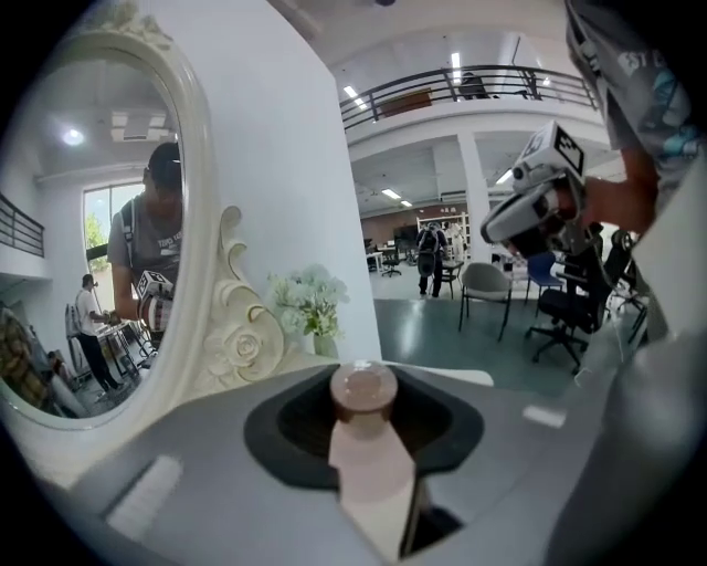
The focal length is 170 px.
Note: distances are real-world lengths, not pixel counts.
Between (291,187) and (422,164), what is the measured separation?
350.9cm

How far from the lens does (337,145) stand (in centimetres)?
59.7

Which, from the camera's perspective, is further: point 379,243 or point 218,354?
point 379,243

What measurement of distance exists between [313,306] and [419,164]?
145.50 inches

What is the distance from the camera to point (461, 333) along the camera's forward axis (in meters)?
1.609

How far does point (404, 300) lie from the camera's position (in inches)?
110.83

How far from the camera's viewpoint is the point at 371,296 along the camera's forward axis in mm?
866

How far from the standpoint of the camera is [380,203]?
427.5 cm

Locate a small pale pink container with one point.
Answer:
[363,390]

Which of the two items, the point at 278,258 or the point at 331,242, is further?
the point at 331,242

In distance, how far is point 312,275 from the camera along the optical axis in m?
0.300

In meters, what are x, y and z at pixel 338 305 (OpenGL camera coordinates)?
(-0.062, -0.079, -0.565)

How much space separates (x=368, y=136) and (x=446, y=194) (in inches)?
117.89

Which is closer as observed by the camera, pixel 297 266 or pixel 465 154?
pixel 297 266

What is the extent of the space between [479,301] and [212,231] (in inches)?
116.62

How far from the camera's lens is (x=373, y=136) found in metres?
2.052

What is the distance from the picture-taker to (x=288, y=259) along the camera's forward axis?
377mm

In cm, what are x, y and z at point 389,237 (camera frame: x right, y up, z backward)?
(99.0, 138.1, -488.3)
